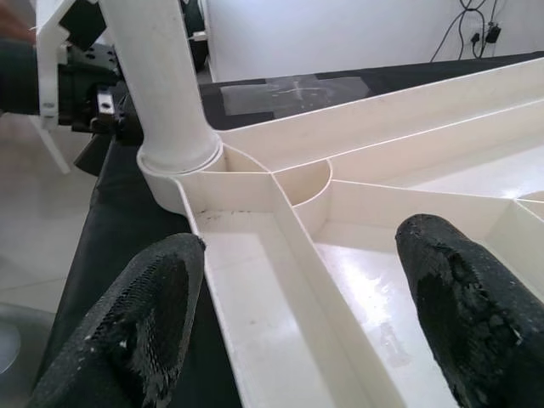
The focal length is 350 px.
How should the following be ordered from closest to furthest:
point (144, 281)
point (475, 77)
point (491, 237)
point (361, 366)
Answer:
point (144, 281)
point (361, 366)
point (491, 237)
point (475, 77)

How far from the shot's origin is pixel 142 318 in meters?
0.065

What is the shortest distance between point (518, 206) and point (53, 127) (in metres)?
0.302

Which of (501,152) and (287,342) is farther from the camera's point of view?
(501,152)

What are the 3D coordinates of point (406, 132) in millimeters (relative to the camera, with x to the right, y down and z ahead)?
(114, -57, 291)

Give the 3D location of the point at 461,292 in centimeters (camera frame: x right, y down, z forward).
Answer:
(3.7, 1.8, 6.8)

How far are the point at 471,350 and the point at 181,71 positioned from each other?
0.623 ft

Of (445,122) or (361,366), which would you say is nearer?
(361,366)

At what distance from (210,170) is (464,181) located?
0.181m

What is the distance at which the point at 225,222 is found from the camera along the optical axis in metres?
0.232

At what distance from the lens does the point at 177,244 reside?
8.8 cm

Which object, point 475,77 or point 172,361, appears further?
point 475,77

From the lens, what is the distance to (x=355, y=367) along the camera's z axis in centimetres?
15.9

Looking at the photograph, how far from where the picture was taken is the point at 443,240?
0.078m

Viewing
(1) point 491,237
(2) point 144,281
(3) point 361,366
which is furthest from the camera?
(1) point 491,237

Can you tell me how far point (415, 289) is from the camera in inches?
3.38

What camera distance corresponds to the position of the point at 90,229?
0.233 metres

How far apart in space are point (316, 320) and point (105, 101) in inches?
7.82

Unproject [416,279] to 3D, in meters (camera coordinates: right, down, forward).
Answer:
(0.036, 0.019, 0.085)

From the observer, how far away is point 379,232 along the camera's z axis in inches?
8.75

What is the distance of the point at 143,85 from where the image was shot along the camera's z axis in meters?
0.195

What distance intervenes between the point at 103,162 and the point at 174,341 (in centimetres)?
24.5

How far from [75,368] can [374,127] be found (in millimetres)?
266
